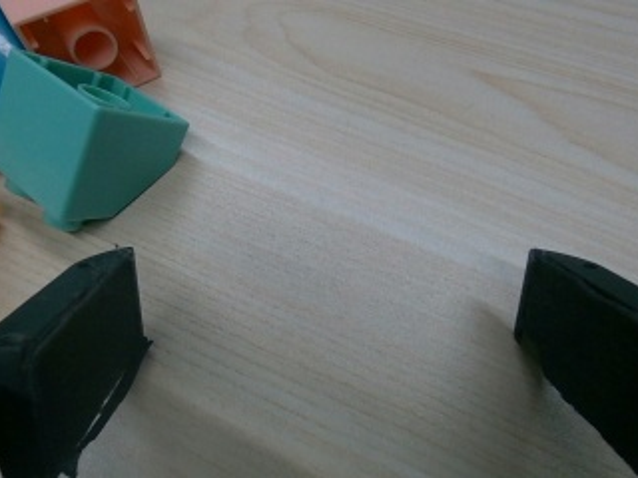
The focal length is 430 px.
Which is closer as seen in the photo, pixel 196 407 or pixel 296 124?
pixel 196 407

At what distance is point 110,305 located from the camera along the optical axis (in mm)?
71

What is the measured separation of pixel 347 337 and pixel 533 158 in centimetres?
7.7

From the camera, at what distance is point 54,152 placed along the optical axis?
0.094m

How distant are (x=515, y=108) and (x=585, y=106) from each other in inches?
0.87

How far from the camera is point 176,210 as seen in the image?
11.4cm

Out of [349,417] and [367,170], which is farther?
[367,170]

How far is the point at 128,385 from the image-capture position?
0.301 feet

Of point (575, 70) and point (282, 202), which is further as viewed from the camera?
point (575, 70)

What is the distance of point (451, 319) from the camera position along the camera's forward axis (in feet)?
0.343

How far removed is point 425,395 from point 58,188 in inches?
3.73

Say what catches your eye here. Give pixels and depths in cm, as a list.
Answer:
- teal block (82, 130): 9.0 cm

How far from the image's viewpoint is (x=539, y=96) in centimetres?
14.1

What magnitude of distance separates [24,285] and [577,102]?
0.167 meters

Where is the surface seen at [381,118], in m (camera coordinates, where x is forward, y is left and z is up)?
(0.134, -0.019, 0.037)

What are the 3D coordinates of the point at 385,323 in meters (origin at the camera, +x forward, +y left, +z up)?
(0.103, -0.015, -0.020)

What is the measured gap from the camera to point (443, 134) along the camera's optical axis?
0.132 m

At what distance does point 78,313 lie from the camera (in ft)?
0.202
